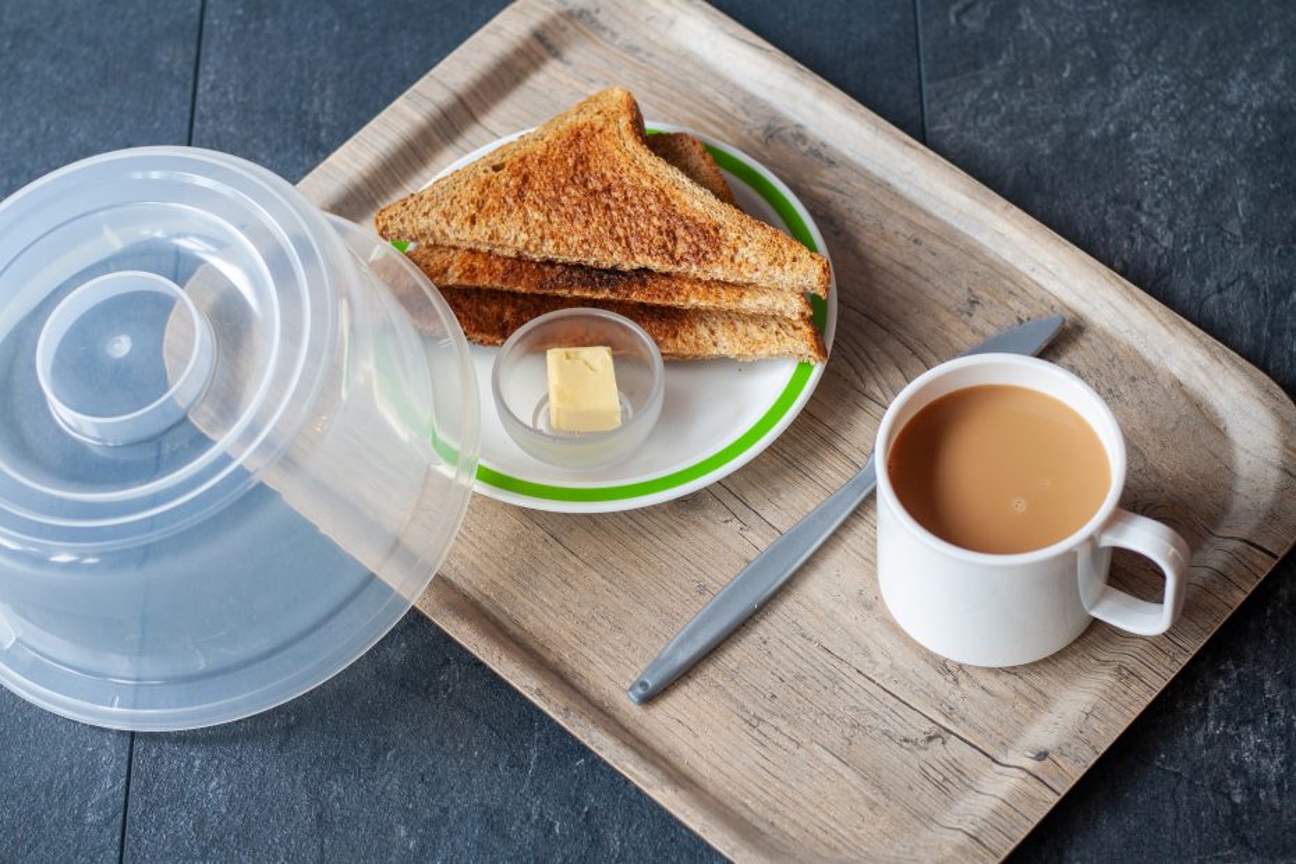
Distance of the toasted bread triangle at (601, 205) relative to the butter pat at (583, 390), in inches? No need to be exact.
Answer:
3 in.
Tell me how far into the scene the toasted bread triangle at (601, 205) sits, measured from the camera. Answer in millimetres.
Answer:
718 mm.
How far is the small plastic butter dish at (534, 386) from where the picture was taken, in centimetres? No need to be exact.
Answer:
71 cm.
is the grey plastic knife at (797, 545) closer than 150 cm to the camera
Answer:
Yes.
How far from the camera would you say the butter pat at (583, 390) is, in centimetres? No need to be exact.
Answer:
69 cm.
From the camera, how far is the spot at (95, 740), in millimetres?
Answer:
717 mm.
